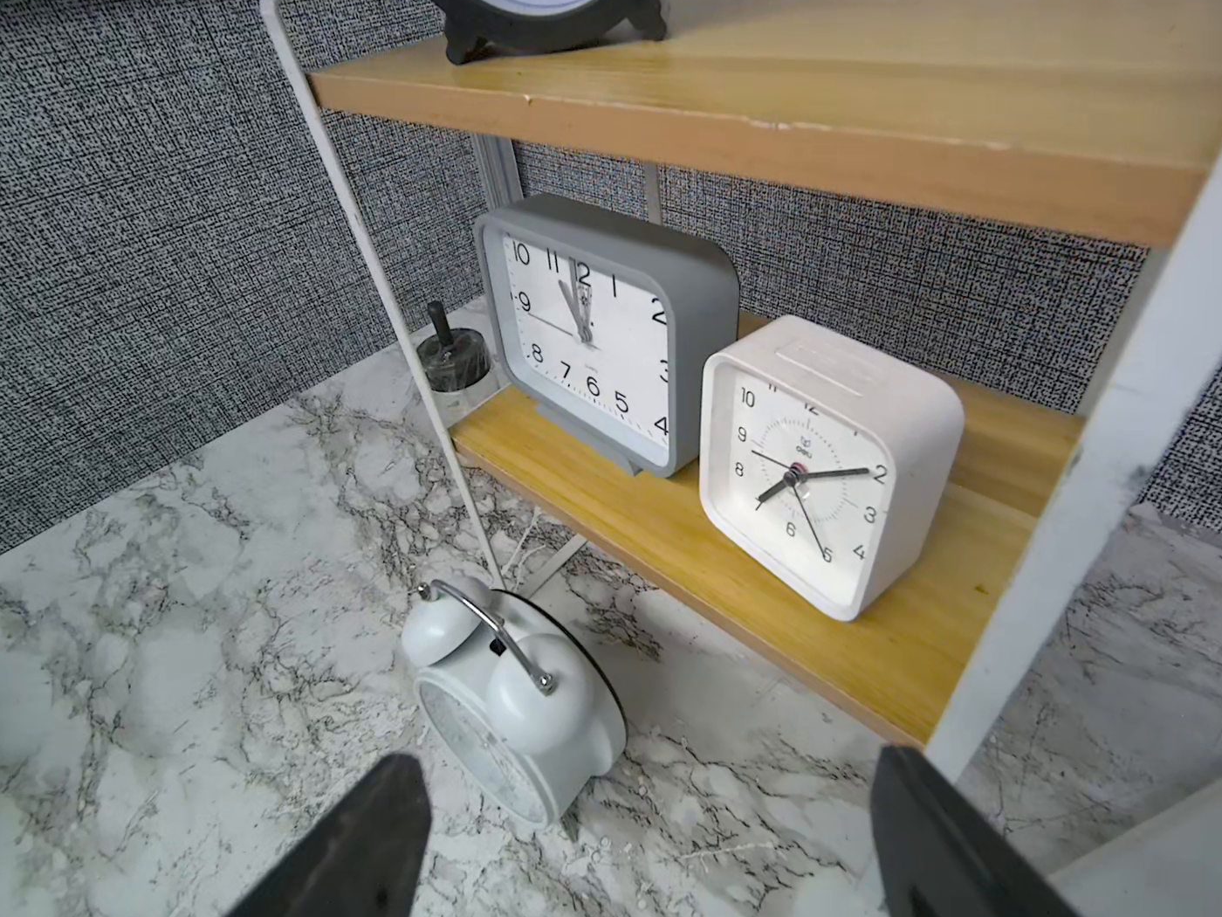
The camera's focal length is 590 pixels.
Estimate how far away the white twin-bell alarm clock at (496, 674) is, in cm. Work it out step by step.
Actual size: about 12.5 cm
Edge pixels: (422, 585), (585, 783)
Size in the image = sqrt((585 - 422)^2 + (783 - 585)^2) = 256 px
Depth = focal length * actual size / size in the image = 590 * 12.5 / 256 = 28.8 cm
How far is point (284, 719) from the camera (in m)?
0.41
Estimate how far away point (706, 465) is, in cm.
25.6
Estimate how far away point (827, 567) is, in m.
0.23
